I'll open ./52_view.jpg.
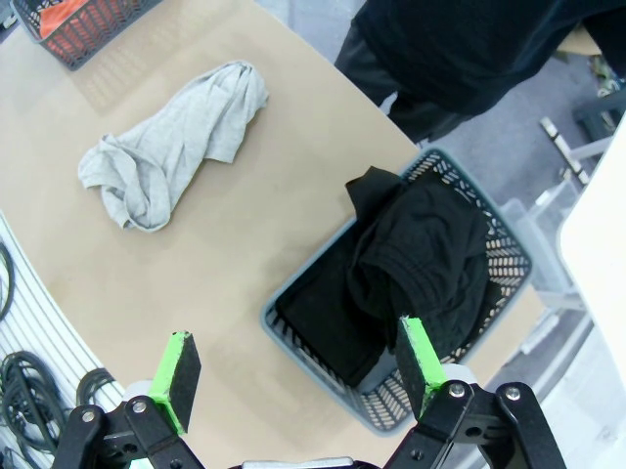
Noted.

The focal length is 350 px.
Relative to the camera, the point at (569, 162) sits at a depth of 155.1 centimeters.
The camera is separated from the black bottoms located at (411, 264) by 35.3 centimeters.
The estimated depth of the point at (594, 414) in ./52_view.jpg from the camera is 105.5 centimeters.
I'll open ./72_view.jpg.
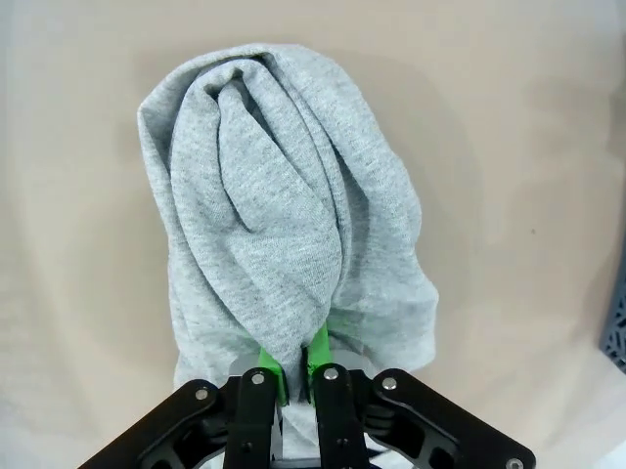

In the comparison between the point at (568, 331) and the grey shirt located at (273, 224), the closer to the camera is the grey shirt located at (273, 224).
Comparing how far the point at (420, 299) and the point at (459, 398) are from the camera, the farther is the point at (459, 398).
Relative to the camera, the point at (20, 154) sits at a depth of 13.5 centimeters.
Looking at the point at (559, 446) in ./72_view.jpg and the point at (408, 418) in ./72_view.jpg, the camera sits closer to the point at (408, 418) in ./72_view.jpg.
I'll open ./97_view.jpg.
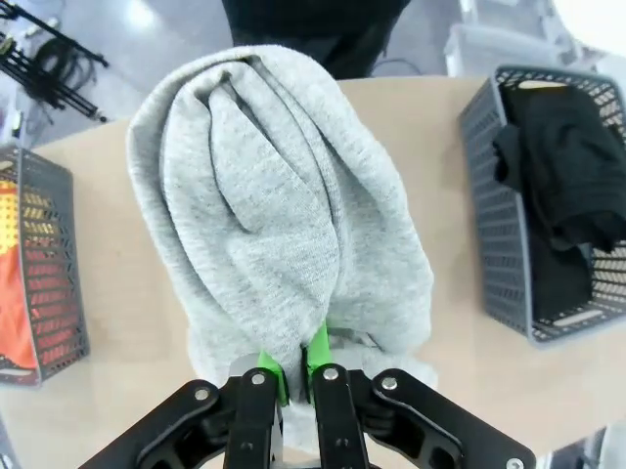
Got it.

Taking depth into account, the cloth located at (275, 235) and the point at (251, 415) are 5.8 centimeters apart.
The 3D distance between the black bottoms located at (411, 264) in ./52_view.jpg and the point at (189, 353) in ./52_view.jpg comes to 27.0 centimeters.
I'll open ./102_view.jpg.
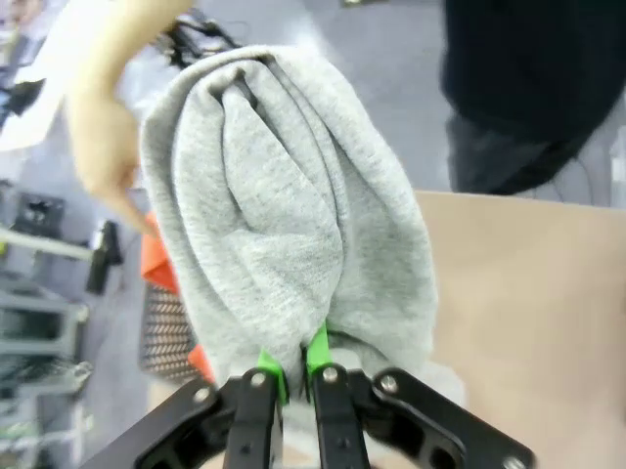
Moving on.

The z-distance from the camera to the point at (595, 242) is 41.1 centimeters.
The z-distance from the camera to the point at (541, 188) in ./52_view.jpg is 154.1 centimeters.
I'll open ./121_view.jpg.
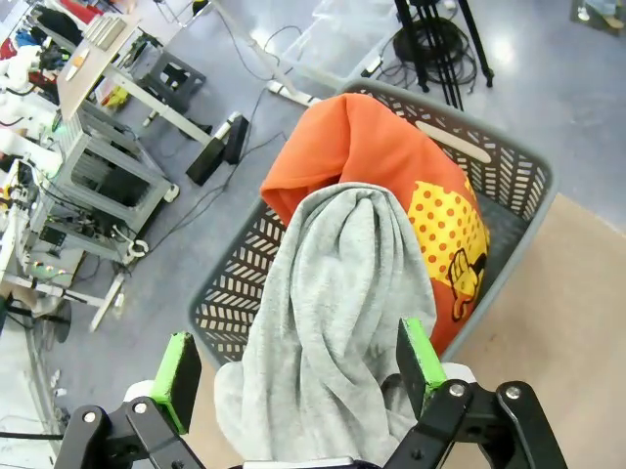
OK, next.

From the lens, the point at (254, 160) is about 180.7 centimeters away.
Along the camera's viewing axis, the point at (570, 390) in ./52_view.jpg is 128.8 centimeters out.
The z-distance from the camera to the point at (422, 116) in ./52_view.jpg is 76.0 centimeters.
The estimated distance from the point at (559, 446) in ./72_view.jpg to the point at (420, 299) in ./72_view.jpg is 35.0 centimeters.
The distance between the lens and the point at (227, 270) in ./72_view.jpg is 11.6 centimeters.
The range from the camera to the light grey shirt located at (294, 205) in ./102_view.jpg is 10.7 centimeters.
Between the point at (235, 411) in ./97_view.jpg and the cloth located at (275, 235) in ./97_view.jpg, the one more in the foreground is the point at (235, 411) in ./97_view.jpg.
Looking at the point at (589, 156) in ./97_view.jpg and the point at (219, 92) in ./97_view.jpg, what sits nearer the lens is the point at (219, 92) in ./97_view.jpg.
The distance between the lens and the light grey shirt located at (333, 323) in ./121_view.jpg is 21.9 centimeters.
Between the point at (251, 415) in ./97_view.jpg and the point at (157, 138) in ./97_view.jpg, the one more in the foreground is the point at (251, 415) in ./97_view.jpg.
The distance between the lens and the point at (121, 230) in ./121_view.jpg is 190.8 centimeters.
